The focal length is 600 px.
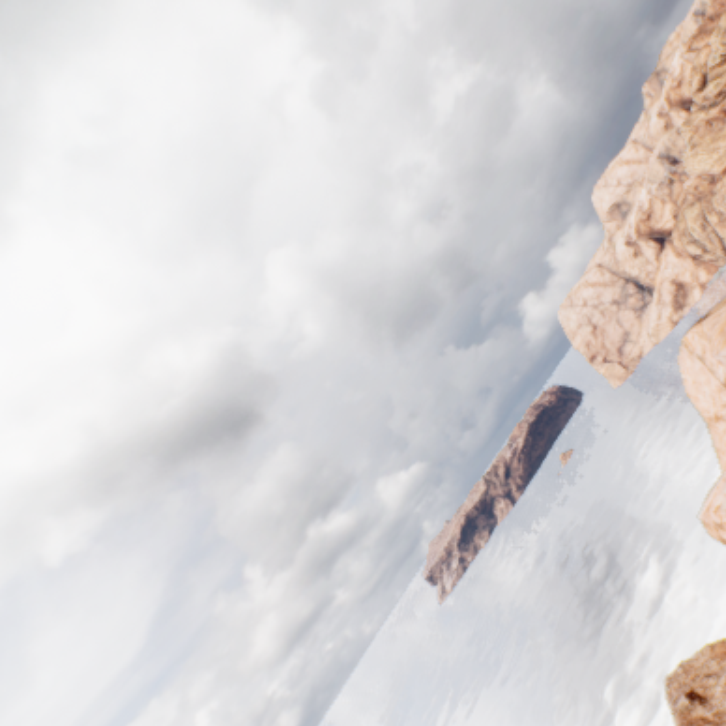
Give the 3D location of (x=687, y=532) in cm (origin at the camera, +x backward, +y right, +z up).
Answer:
(-6950, 4065, -2109)

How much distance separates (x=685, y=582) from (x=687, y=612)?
16.0ft

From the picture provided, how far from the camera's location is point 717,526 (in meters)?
21.4

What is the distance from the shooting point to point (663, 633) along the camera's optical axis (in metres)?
60.1

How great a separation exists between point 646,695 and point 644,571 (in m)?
21.0

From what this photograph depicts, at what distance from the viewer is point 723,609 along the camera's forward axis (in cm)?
5258

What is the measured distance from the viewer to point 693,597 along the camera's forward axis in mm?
58800

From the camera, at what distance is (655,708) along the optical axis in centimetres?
5294

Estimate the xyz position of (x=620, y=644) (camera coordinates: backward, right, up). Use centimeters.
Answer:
(-6778, 3138, -3395)

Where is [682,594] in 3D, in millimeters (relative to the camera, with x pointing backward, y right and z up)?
(-61450, 35425, -25473)

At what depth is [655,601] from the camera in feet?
217

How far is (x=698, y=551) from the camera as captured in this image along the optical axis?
6389 centimetres

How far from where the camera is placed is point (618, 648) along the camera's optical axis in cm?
6761

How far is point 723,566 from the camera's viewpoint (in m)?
57.2
